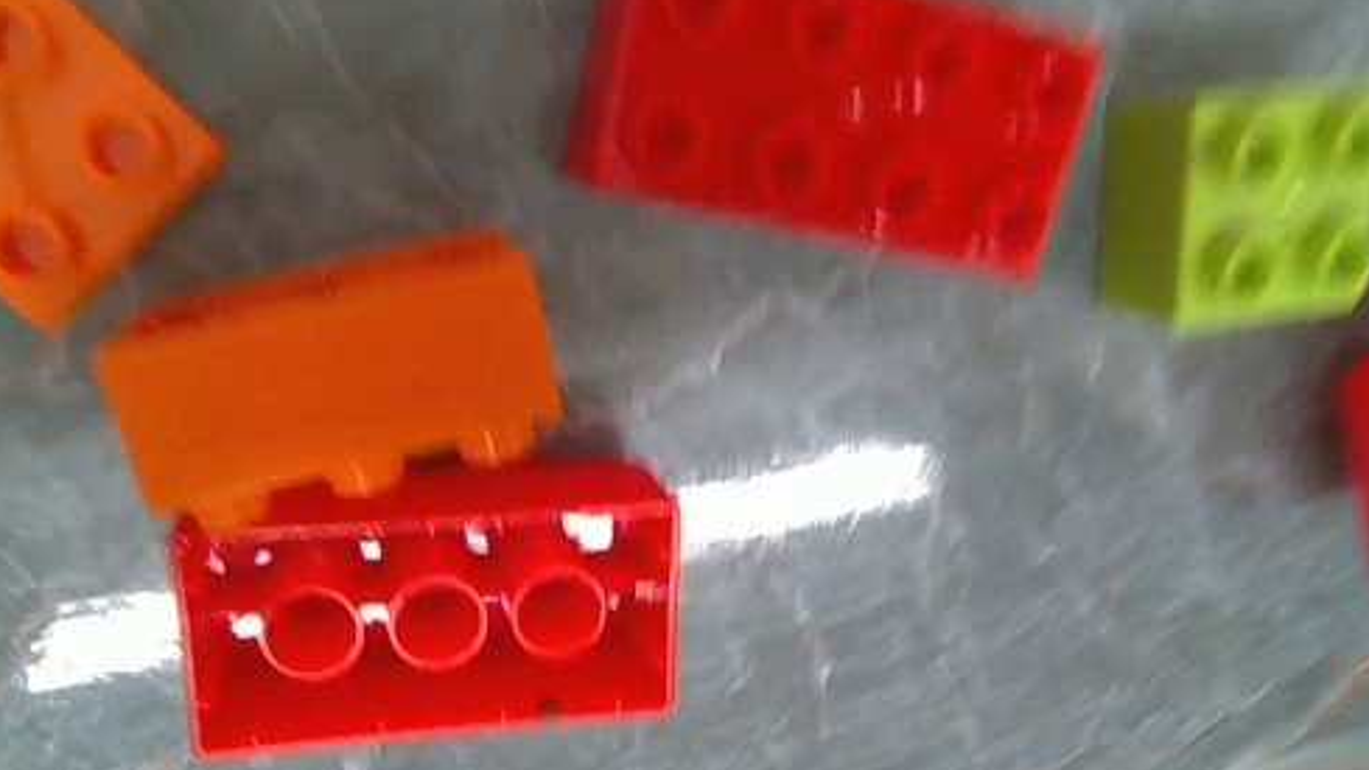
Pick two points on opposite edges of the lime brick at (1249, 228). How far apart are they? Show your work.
True span ≈ 3.3 cm
Edges: (1244, 89), (1253, 324)
Apparent span = √((1253 - 1244)² + (324 - 89)²) = 235 px
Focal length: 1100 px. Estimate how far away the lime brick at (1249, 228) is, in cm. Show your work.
Distance from the camera = focal length · true span / apparent span = 1100 · 3.3 / 235 = 15.4 cm
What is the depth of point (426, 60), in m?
0.142
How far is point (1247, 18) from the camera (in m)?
0.164
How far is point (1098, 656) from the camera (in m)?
0.196
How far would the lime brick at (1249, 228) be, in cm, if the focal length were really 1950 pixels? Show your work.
Distance from the camera = focal length · true span / apparent span = 1950 · 3.3 / 235 = 27.4 cm
